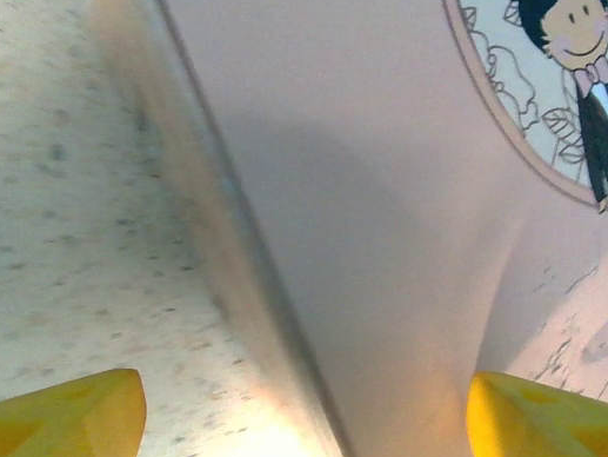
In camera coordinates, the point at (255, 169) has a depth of 79 mm.
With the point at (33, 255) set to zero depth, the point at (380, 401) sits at -54 mm.
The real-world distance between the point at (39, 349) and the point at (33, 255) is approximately 29 mm.
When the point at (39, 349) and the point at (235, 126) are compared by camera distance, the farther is the point at (39, 349).
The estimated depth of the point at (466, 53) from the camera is 99 mm.
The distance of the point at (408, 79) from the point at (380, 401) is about 63 mm.
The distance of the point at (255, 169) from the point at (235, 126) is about 8 mm.
